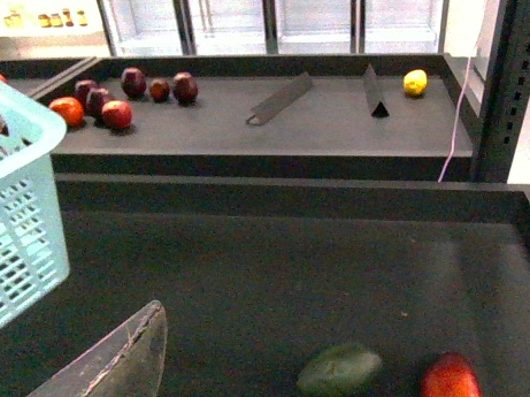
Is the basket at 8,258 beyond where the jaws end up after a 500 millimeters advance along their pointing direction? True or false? false
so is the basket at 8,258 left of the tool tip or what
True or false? true
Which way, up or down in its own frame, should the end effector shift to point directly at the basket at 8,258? down
